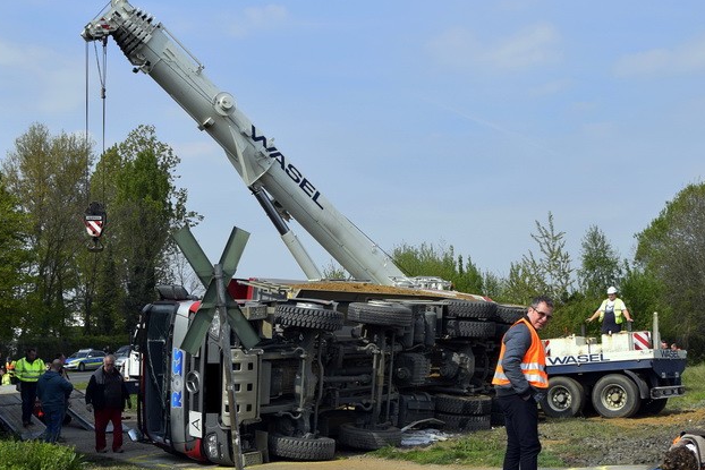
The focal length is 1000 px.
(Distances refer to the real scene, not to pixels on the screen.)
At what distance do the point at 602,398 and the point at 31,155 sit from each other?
121 ft

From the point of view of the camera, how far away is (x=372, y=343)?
580 inches

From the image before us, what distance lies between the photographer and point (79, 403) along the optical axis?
20.2 m

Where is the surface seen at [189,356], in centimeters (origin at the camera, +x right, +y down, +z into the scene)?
(-208, 155, 1264)

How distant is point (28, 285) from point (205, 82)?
30.2 m

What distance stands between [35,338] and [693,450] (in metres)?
41.4

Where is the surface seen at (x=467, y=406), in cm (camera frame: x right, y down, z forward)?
(188, 280, 1629)

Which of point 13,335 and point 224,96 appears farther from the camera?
point 13,335

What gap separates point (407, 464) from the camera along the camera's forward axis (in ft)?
41.2

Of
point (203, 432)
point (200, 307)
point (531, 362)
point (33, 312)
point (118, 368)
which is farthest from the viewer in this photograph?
point (33, 312)

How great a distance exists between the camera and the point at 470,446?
522 inches

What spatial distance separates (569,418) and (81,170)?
35.2 metres

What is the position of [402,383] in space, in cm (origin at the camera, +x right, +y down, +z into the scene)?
(80, 236, 1577)

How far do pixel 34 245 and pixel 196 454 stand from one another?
36.0 meters

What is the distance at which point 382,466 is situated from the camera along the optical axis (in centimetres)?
1253

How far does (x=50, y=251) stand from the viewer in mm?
46406

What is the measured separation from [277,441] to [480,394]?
5.42 metres

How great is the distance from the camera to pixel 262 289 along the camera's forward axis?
14.2 m

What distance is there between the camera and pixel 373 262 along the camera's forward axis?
19284 mm

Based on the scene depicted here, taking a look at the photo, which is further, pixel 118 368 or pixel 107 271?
pixel 107 271

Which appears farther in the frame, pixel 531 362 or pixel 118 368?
pixel 118 368

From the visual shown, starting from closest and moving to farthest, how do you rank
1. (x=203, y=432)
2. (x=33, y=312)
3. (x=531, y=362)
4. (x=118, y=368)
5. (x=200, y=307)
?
(x=531, y=362)
(x=200, y=307)
(x=203, y=432)
(x=118, y=368)
(x=33, y=312)

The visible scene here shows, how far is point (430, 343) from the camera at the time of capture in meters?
16.0
